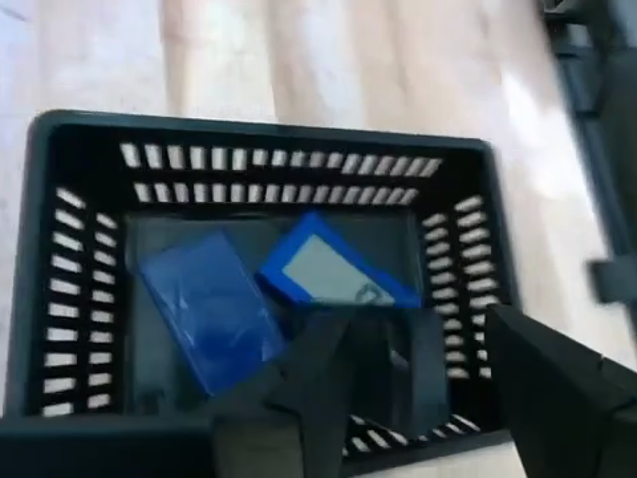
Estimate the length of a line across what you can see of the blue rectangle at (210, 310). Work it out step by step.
True size ≈ 3.3 cm
Edges: (173, 332), (255, 286)
Size in pixels = √((255 - 173)² + (332 - 286)²) = 94 px
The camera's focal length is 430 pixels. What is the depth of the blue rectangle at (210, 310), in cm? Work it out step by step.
Depth = focal length · true size / size in pixels = 430 · 3.3 / 94 = 15.1 cm
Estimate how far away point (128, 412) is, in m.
0.15
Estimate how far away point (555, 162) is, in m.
0.25
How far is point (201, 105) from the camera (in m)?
0.19
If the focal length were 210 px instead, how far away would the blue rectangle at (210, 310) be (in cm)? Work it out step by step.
Depth = focal length · true size / size in pixels = 210 · 3.3 / 94 = 7.4 cm
